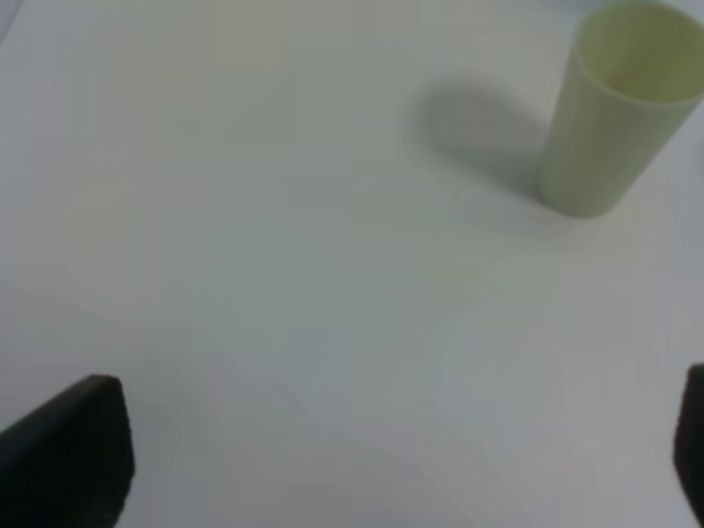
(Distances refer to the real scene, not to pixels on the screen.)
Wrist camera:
The estimated distance from pixel <140, 395> to pixel <616, 122> is 26 centimeters.
Pixel <675, 65> sits 34 centimeters from the camera.
The photo places pixel <616, 122> at a depth of 32 centimeters.
Of pixel <557, 226> and pixel <22, 452>, nearest the camera position is pixel <22, 452>.
